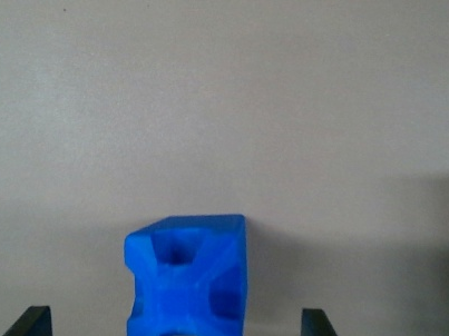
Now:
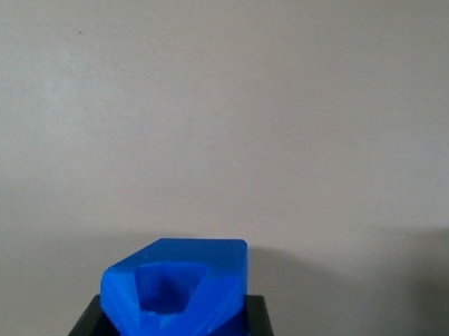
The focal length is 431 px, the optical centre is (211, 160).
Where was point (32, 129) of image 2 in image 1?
[25, 114]
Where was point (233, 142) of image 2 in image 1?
[233, 105]
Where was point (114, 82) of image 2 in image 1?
[103, 57]
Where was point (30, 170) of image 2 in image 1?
[27, 156]
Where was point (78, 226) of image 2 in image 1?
[82, 208]
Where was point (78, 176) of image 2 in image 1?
[77, 157]
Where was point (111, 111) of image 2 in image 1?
[104, 87]
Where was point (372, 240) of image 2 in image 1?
[389, 192]
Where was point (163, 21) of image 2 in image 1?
out of view
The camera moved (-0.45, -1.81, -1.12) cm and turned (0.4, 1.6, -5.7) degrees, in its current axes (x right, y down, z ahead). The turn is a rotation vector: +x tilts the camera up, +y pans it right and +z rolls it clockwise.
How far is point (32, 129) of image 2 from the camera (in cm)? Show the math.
In image 1: (25, 114)
Lens distortion: small
Without the rotation = (25, 114) rotated by (-0.4, -1.6, 5.7) degrees = (16, 97)
Parallax in y = 97 - 129 = -32 px
Pixels from centre = 97 - 160 = -63 px
Depth = (focal length * move down - pixels from centre * move ahead) / parallax = (431 * (-1.81) - (-63) * (-1.12)) / (-32) = (-780.11 - 70.56) / (-32) = -850.67 / (-32) = 26.6 cm
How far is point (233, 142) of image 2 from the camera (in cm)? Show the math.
In image 1: (233, 105)
Lens distortion: small
Without the rotation = (233, 105) rotated by (-0.4, -1.6, 5.7) degrees = (226, 110)
Parallax in y = 110 - 142 = -32 px
Pixels from centre = 110 - 160 = -50 px
Depth = (focal length * move down - pixels from centre * move ahead) / parallax = (431 * (-1.81) - (-50) * (-1.12)) / (-32) = (-780.11 - 56) / (-32) = -836.11 / (-32) = 26.1 cm
